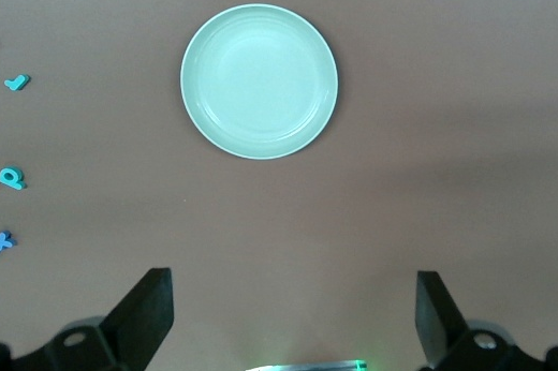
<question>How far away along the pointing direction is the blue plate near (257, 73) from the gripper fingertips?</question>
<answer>About 39cm, forward only.</answer>
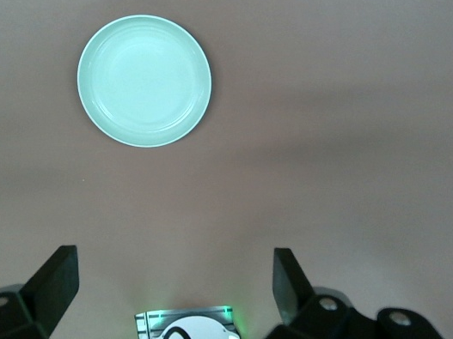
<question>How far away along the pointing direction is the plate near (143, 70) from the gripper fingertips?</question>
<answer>About 36cm, forward only.</answer>
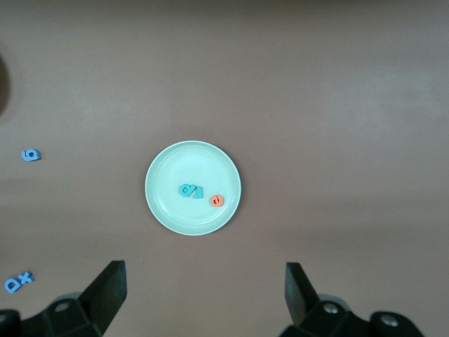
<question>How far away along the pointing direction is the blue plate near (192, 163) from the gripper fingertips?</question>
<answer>About 42cm, forward only.</answer>
